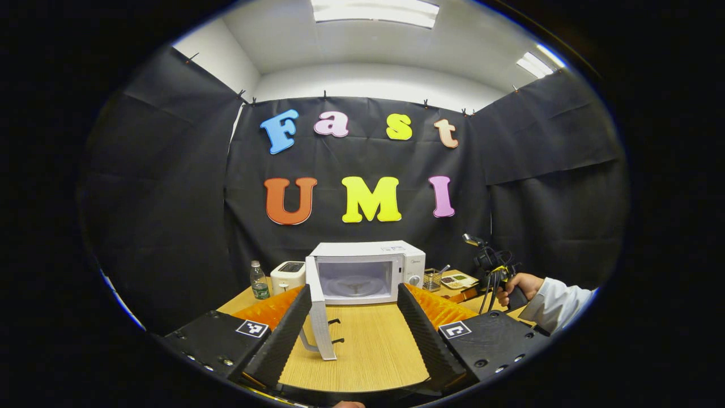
[request] So how far away from us is the surface at column 284, row 110 in this picture?
[reply] 984 mm
[request] So how far away from us is the surface at column 285, row 159 in this picture?
[reply] 968 mm
[request] So how far away from us is the surface at column 347, row 133 in this picture?
[reply] 1045 mm
[request] So how far away from us is the surface at column 448, row 189 in this picture?
[reply] 1036 mm
[request] So how far away from us is the surface at column 296, row 230 in this picture?
[reply] 935 mm
[request] So how far away from us is the surface at column 224, row 204 in this picture?
[reply] 796 mm
